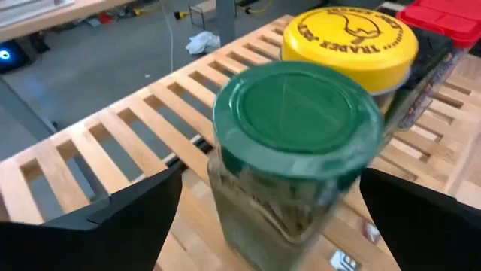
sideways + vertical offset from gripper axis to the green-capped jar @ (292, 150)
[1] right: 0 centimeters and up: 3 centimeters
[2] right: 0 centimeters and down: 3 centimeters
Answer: 1
